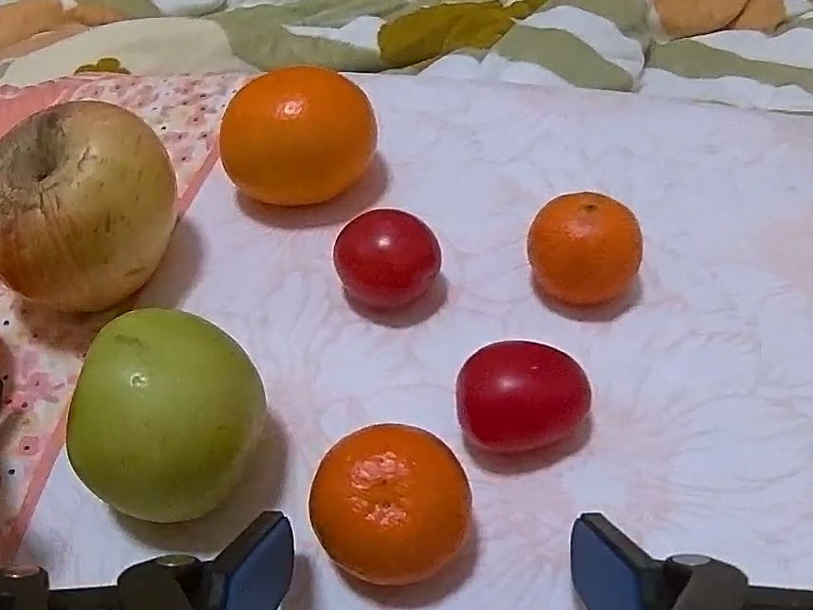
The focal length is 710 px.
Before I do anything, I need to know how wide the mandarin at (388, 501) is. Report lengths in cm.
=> around 3.6 cm
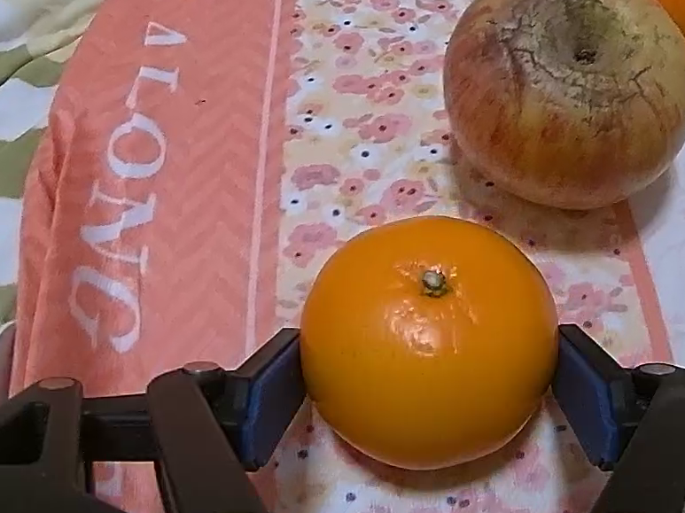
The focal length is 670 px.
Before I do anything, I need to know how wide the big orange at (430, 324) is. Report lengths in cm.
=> around 5.3 cm
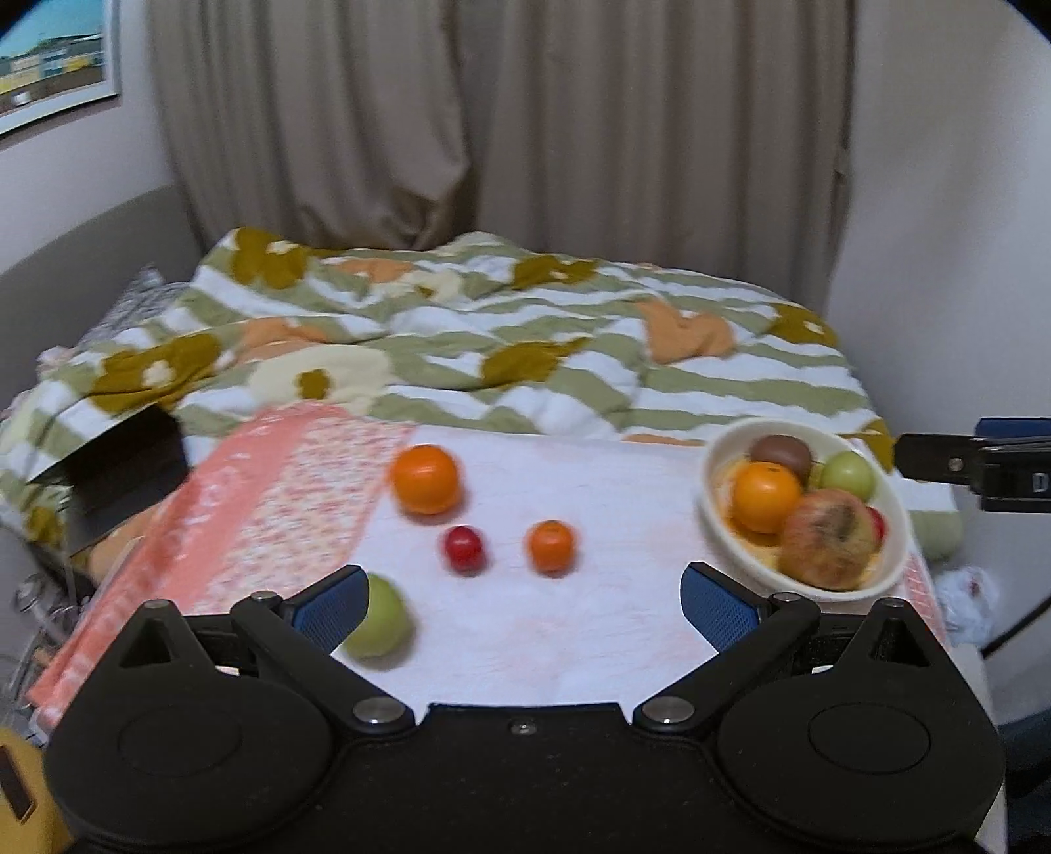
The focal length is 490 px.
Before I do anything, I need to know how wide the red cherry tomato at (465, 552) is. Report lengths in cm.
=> around 2.7 cm
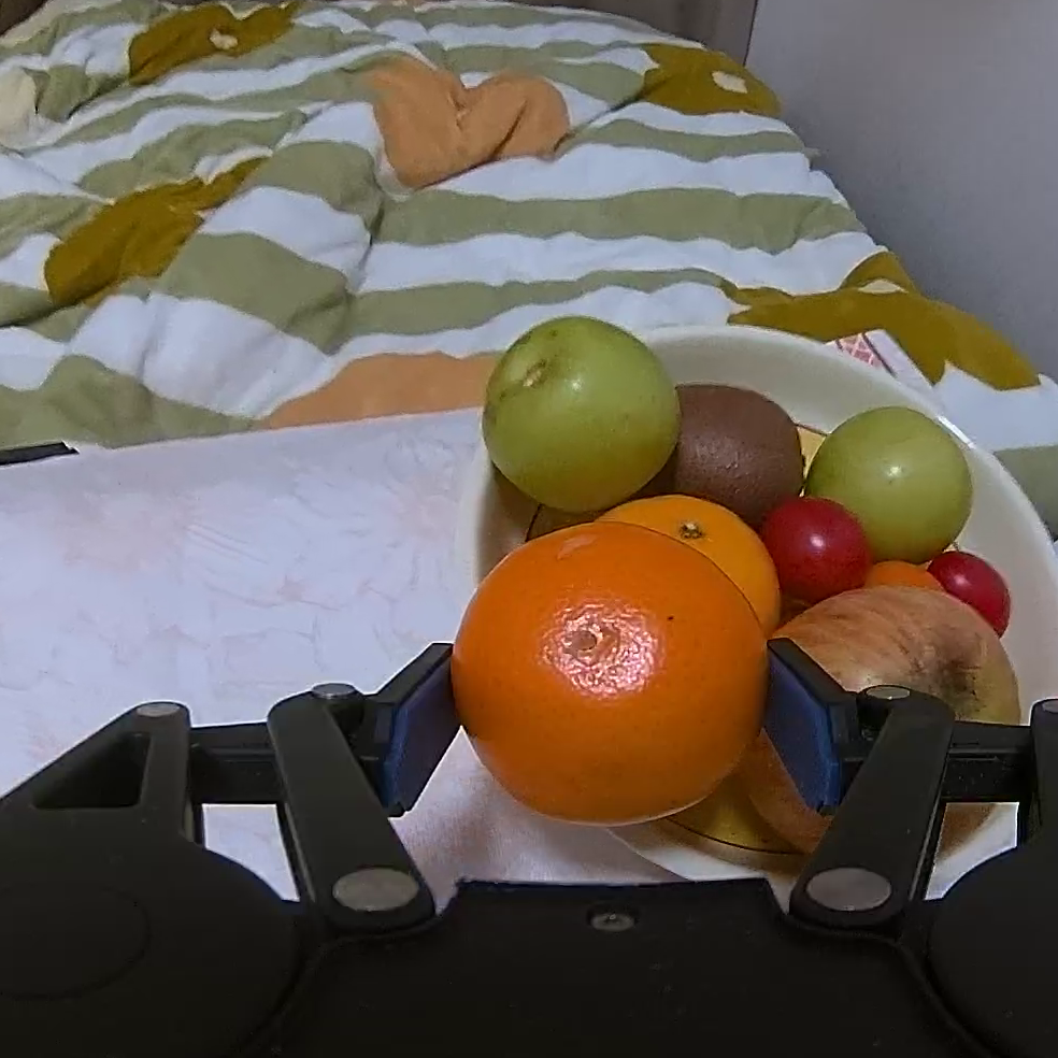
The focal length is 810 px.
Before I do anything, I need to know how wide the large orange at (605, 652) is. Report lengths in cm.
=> around 5.3 cm
